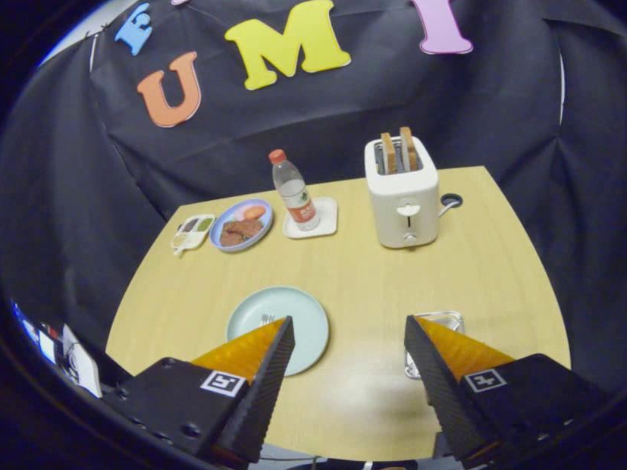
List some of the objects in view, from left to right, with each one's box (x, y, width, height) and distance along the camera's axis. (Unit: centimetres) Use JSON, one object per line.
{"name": "brown meat", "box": [224, 219, 39, 18], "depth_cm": 60.8}
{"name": "light blue plate", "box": [226, 286, 103, 90], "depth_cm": 38.8}
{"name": "plastic bottle", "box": [269, 149, 51, 82], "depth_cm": 48.9}
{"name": "white toaster", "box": [365, 136, 75, 112], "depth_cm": 39.3}
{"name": "bread slice", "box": [381, 132, 16, 43], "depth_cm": 41.8}
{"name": "bread slice", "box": [400, 127, 19, 44], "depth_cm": 41.4}

